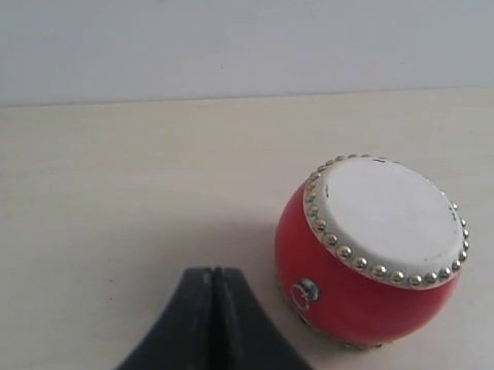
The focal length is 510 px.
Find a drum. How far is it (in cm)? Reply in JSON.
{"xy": [369, 251], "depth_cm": 35.5}
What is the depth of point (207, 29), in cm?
57.6
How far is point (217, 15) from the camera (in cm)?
56.8
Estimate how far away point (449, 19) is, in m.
0.67
